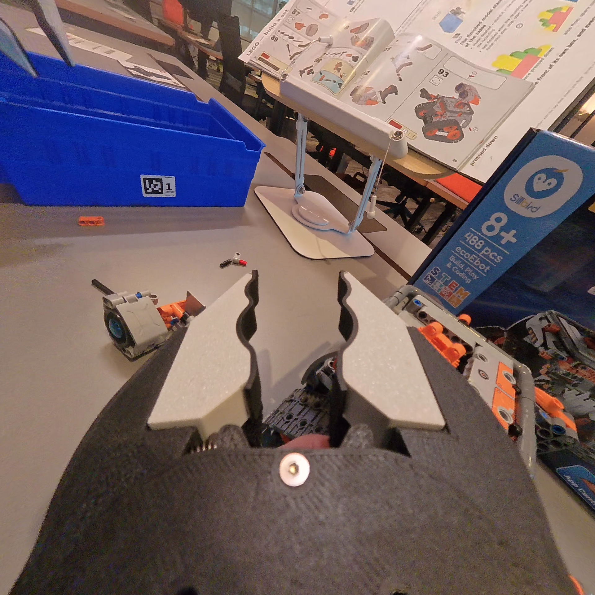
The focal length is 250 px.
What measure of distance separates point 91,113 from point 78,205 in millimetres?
186

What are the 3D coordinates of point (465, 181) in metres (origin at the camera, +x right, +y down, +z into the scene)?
(0.951, -0.656, 1.415)

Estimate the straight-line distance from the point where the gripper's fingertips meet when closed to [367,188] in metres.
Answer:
0.29

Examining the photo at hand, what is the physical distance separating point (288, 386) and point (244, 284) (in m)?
0.14

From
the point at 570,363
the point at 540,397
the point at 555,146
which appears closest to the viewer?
the point at 540,397

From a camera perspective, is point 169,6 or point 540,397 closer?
point 540,397

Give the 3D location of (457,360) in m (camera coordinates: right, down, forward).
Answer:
(0.091, 0.036, 0.143)

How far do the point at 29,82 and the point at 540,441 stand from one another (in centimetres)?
65.9

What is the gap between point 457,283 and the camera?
10.65 inches

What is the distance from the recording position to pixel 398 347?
0.08 meters

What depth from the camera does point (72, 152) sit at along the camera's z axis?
10.19 inches

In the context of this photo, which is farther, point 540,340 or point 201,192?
point 201,192

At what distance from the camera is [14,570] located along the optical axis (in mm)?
119

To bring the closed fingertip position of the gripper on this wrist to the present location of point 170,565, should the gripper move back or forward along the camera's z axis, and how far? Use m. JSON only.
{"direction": "back", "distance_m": 0.114}

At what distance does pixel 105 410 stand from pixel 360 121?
0.36 metres

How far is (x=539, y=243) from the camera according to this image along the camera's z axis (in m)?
0.21

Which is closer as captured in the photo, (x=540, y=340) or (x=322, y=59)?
(x=540, y=340)

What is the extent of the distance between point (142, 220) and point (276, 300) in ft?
0.67

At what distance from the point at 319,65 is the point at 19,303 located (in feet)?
1.46

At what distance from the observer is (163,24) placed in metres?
4.01

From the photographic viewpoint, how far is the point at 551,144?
0.631ft

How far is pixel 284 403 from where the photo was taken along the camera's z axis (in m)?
0.18

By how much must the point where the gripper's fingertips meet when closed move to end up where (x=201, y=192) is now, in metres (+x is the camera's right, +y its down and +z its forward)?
(-0.142, -0.140, 0.215)

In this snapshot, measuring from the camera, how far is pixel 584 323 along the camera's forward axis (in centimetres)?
20.1

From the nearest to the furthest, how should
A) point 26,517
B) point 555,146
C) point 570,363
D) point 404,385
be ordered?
point 404,385 < point 26,517 < point 555,146 < point 570,363

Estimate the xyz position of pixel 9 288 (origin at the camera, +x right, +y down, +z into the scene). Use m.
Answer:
(-0.242, -0.008, 0.210)

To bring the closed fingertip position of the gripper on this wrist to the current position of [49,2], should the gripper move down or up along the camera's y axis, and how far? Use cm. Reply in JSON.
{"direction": "up", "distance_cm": 21.5}
